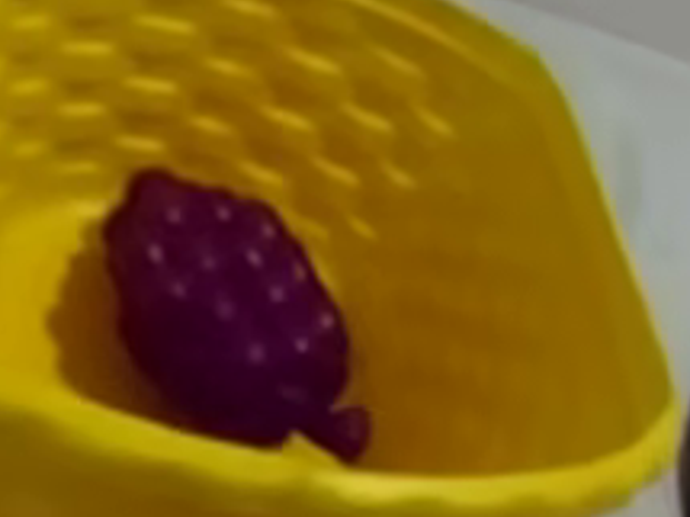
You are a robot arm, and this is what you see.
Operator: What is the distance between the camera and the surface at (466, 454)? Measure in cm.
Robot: 36.0 cm
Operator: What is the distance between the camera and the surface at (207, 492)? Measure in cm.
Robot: 22.4 cm
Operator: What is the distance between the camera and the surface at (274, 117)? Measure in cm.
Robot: 43.8 cm
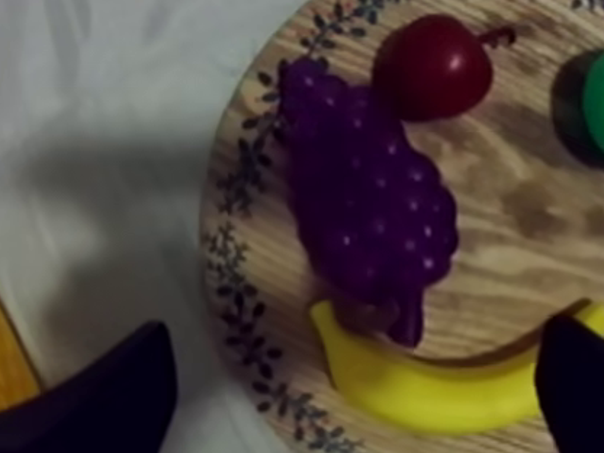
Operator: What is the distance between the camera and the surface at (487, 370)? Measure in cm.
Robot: 25.9 cm
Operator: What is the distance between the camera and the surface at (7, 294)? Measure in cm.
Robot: 29.6 cm
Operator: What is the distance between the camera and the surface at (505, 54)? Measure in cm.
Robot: 27.9 cm
